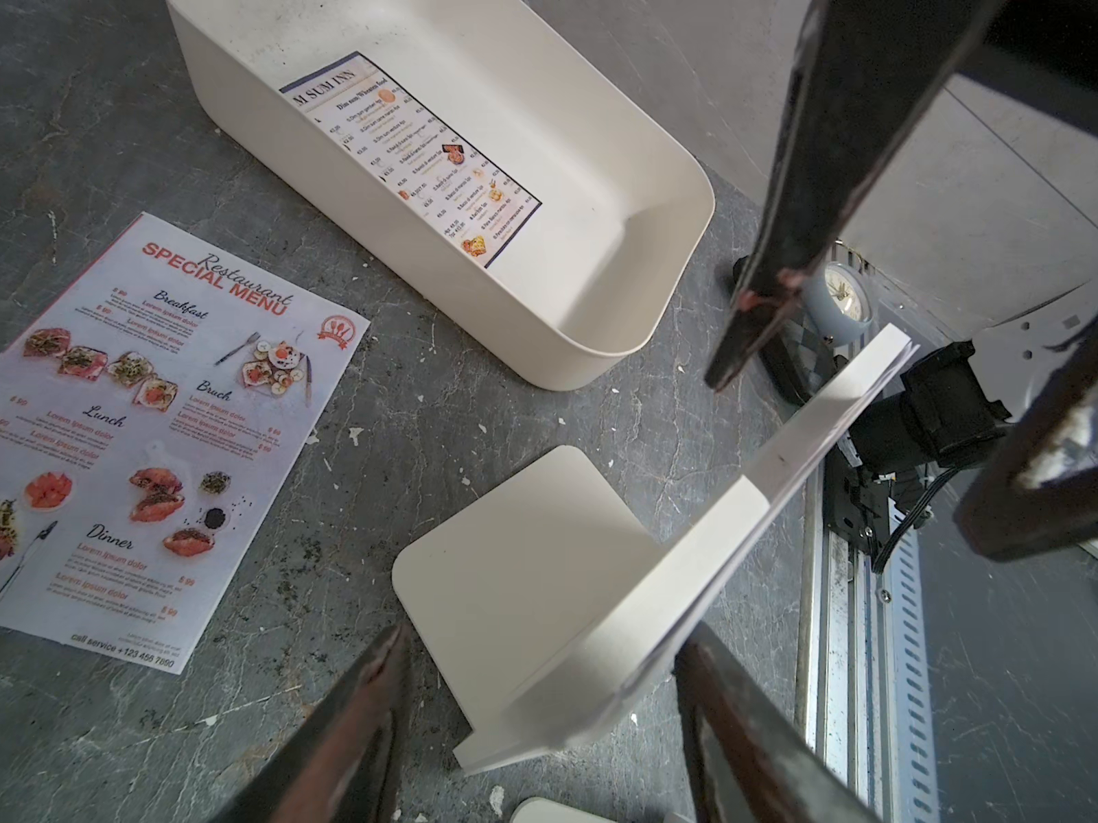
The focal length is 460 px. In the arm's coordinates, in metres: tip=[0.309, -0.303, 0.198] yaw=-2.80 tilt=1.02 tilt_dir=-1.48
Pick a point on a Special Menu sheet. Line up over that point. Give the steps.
Special Menu sheet: at (120, 441)
Spot straight below the gripper: (542, 653)
Gap right in the image ~ -0.158 m
Gap up in the image ~ 0.091 m
Image right, in the arm's axes = (cos(yaw), sin(yaw)) = (cos(-2.80), sin(-2.80)) = (-0.942, -0.335)
Image up, in the arm's axes = (-sin(yaw), cos(yaw)) = (0.335, -0.942)
Move = gap right * image right + gap up * image up = -0.158 * (-0.942, -0.335) + 0.091 * (0.335, -0.942) = (0.179, -0.033) m
New position = tip + move = (0.309, -0.303) + (0.179, -0.033) = (0.488, -0.336) m
Length of the move = sqrt(0.179**2 + (-0.033)**2) = 0.182 m
Already lined up (within 0.02 m)? 0.182 >= 0.02, so no
